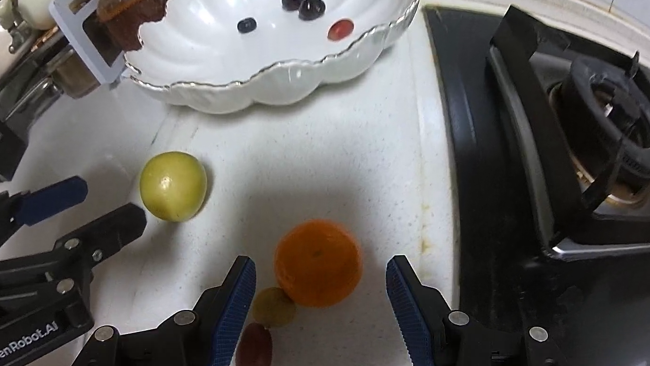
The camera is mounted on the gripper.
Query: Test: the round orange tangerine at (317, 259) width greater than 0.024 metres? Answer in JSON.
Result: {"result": true}
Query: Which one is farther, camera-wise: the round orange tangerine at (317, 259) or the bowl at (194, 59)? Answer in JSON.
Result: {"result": "bowl"}
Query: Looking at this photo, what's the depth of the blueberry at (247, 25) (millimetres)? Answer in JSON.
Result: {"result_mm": 290}
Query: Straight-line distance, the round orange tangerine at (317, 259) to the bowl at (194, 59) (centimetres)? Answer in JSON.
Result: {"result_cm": 26.3}
